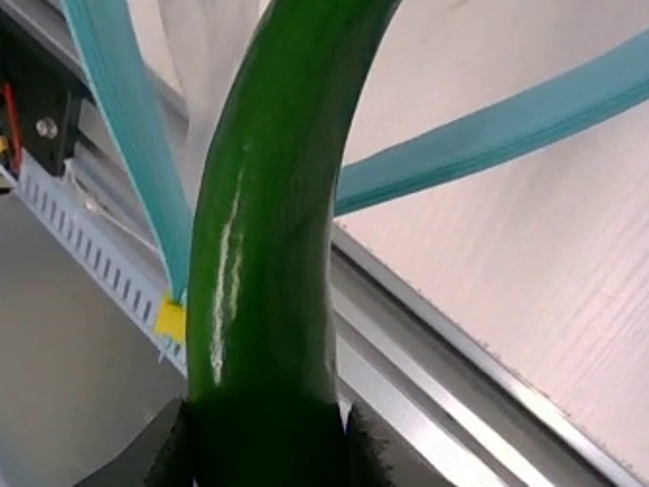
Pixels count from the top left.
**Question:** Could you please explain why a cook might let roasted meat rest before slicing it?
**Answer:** Resting helps the meat keep more of its juices when it is cut.

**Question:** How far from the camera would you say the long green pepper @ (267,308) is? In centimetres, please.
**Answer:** ~12cm

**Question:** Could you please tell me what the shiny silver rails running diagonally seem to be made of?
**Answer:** They seem to be made of metal, possibly aluminium.

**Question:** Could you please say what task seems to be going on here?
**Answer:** Gripping or moving a green vegetable

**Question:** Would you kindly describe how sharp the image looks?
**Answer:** Slightly soft and grainy

